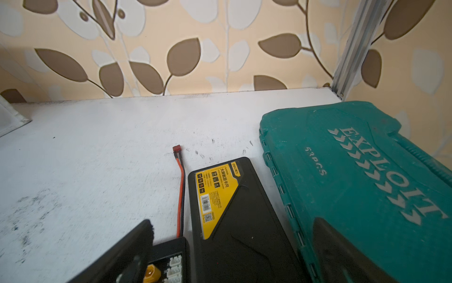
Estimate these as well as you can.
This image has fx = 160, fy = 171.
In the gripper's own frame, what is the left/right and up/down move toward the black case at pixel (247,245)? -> 16 mm right and 61 mm down
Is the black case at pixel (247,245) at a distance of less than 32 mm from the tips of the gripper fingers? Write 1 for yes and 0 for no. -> 0
